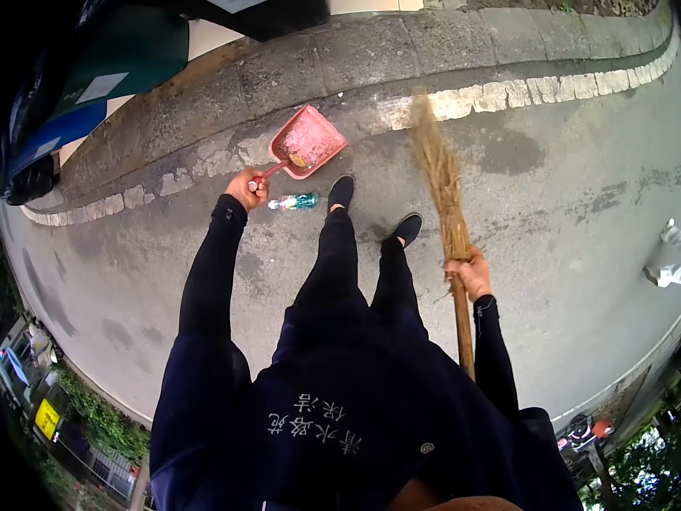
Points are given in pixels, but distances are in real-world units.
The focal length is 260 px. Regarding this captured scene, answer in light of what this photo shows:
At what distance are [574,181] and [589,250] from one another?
0.60 metres

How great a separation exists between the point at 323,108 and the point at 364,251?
2.388 ft

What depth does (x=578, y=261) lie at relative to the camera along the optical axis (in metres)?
1.24

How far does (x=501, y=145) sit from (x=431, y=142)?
0.46 meters

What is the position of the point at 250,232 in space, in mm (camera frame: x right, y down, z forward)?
(-491, -126, 1362)

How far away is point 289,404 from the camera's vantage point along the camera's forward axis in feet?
0.62

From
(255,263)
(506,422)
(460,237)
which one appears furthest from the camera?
(255,263)

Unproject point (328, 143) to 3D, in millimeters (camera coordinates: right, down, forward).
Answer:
(-64, -495, 1089)

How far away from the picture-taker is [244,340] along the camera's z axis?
5.941 feet

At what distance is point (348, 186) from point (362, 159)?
13.8 centimetres

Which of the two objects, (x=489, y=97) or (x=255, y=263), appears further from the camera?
(x=255, y=263)

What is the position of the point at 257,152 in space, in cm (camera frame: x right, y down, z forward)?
(-41.4, -49.3, 115.6)

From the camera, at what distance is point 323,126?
1.05 metres

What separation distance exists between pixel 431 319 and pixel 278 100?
4.617ft

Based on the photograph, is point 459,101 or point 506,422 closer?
point 506,422

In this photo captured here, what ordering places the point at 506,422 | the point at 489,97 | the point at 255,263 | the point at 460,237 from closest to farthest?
the point at 506,422 → the point at 460,237 → the point at 489,97 → the point at 255,263

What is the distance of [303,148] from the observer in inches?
43.47

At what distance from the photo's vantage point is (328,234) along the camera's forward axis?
91.0 centimetres

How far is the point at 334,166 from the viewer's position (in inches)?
45.29

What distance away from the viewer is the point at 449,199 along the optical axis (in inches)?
27.76

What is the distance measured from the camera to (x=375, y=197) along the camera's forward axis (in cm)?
117.3

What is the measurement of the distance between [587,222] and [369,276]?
1.48m
